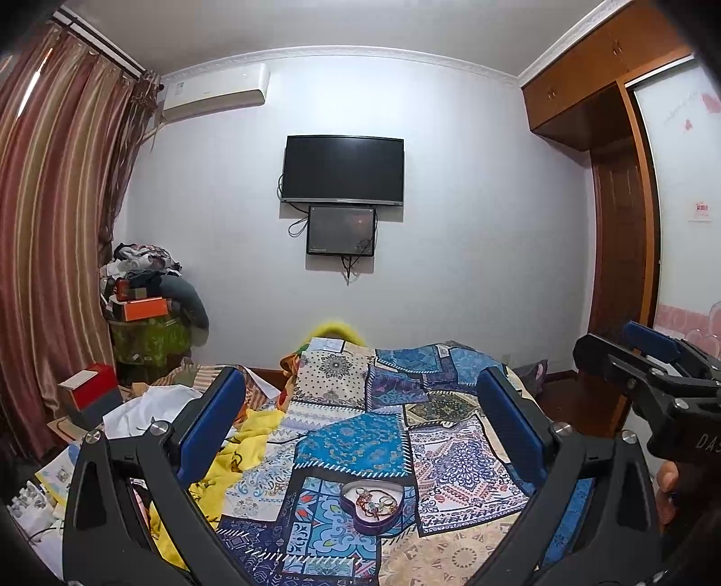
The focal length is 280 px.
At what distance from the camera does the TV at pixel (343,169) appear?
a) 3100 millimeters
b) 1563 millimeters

b) 1563 millimeters

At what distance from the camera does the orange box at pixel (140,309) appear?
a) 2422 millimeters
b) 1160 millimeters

b) 1160 millimeters

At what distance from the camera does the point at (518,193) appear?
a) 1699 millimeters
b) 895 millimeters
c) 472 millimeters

a) 1699 millimeters

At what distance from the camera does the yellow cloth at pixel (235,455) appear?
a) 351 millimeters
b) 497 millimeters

b) 497 millimeters

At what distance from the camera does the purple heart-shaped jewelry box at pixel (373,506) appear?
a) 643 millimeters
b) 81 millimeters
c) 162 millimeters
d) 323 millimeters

d) 323 millimeters

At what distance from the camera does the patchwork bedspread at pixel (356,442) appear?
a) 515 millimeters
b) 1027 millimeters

a) 515 millimeters

